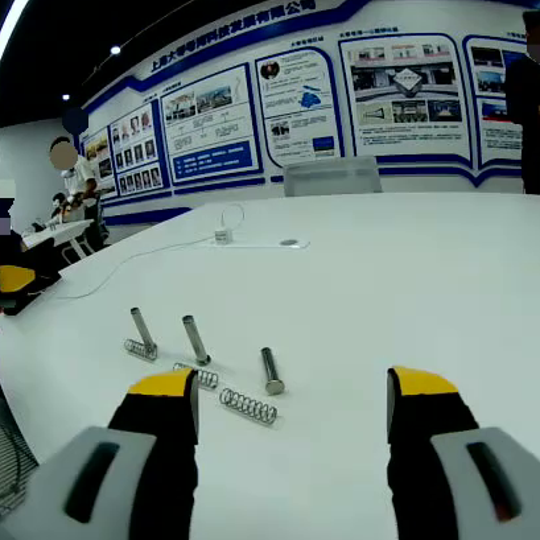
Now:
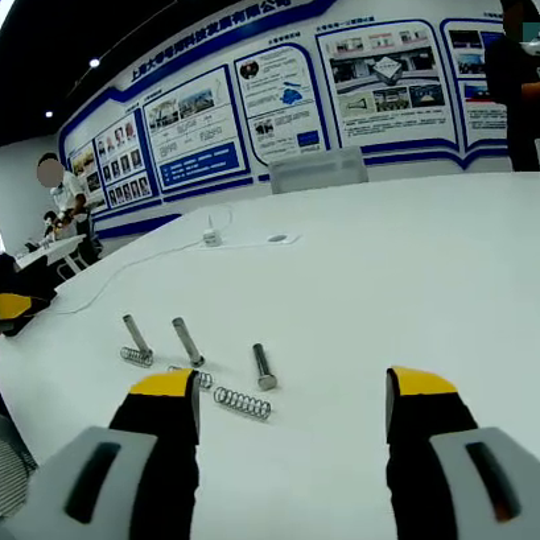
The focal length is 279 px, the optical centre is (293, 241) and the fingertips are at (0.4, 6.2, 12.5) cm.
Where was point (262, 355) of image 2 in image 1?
[270, 359]
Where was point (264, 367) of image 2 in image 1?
[272, 372]
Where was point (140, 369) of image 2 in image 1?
[144, 363]
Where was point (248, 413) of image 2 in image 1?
[254, 417]
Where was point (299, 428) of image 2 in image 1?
[304, 434]
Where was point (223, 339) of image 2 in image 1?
[231, 340]
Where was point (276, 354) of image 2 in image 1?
[283, 358]
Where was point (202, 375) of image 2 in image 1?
[209, 374]
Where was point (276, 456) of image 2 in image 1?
[280, 461]
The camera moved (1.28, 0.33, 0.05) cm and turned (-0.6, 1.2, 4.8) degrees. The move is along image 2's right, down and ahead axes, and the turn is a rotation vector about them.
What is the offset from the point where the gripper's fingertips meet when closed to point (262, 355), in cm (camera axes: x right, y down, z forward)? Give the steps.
In image 1: (270, 359)
Lens distortion: too large to triangulate
Depth ≈ 25.2 cm
Right of the camera ≈ -3.0 cm
Down from the camera ≈ 11.0 cm
From the fingertips = (right, down, depth) − fingertips = (-3.0, 11.0, 25.2) − (0.4, 6.2, 12.5) = (-3.4, 4.8, 12.7) cm
Is that point where the fingertips would close? no
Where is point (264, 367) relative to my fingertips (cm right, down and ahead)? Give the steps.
In image 1: (272, 372)
Lens distortion: too large to triangulate
Depth ≈ 23.3 cm
Right of the camera ≈ -2.6 cm
Down from the camera ≈ 11.4 cm
From the fingertips = (right, down, depth) − fingertips = (-2.6, 11.4, 23.3) − (0.4, 6.2, 12.5) = (-3.0, 5.2, 10.8) cm
Is that point where the fingertips would close? no
